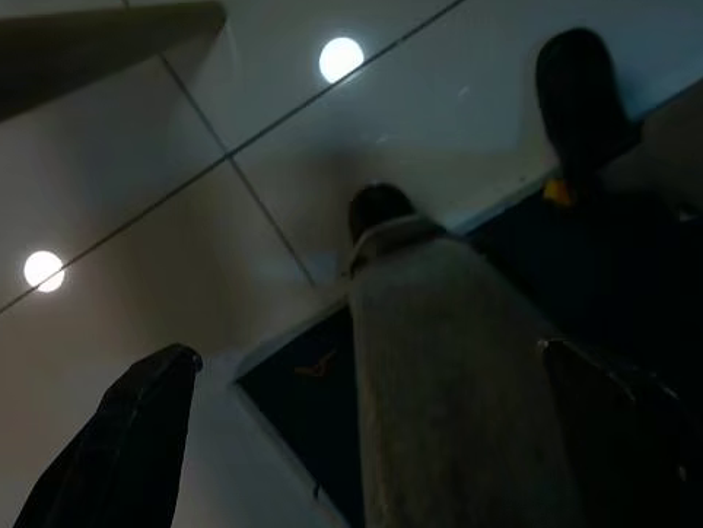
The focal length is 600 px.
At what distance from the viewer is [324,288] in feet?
2.107

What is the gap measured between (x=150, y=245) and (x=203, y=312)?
0.300 ft

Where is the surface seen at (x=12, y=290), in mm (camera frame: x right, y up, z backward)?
(-373, -30, -629)

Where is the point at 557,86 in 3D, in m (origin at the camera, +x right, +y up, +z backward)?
(0.194, 0.168, -0.577)

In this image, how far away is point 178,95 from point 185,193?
0.098m

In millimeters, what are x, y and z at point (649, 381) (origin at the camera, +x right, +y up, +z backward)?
(43, -17, -89)

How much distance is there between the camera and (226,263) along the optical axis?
63.1cm

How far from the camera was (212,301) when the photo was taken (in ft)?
2.096

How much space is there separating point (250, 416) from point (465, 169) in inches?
14.18

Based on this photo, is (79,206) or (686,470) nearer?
(686,470)

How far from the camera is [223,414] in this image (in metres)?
0.669

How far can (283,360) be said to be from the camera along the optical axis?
25.70 inches

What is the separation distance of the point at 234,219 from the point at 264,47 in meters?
0.175

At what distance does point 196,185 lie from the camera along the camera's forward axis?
23.98 inches

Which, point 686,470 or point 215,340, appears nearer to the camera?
point 686,470

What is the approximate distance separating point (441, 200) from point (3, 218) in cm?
46.3

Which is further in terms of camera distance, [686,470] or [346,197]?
[346,197]

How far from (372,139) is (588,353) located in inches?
20.70

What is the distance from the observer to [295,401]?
0.659 meters

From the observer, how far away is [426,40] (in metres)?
0.585

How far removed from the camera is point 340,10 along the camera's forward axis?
1.886 feet
